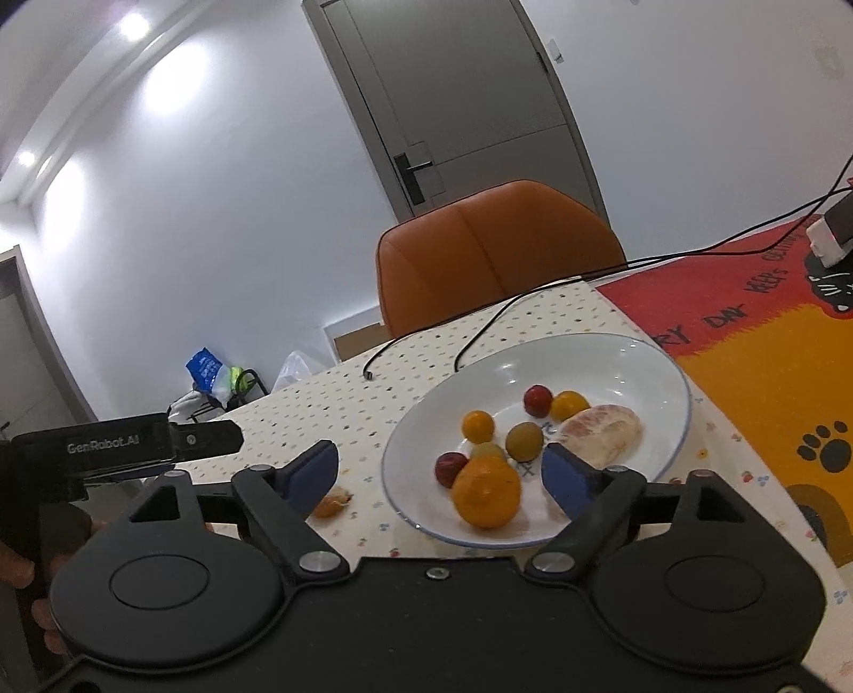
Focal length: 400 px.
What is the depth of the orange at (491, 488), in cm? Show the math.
Actual span ~ 3.8 cm
Opposite edges: (463, 519), (511, 467)
Apparent span = sqrt((511 - 463)**2 + (519 - 467)**2) = 71 px
Depth = focal length * actual span / apparent span = 400 * 3.8 / 71 = 21.4 cm
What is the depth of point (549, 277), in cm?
70.3
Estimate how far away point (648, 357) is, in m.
0.243
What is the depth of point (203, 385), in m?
1.677
